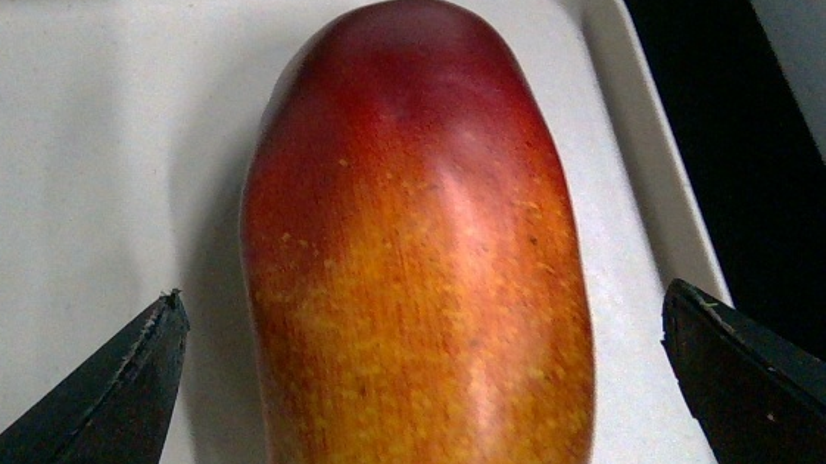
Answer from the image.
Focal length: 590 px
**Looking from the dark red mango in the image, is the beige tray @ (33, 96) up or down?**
Up.

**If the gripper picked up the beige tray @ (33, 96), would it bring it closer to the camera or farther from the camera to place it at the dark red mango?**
Closer.

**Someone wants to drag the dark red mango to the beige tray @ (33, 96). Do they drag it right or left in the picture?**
Left.

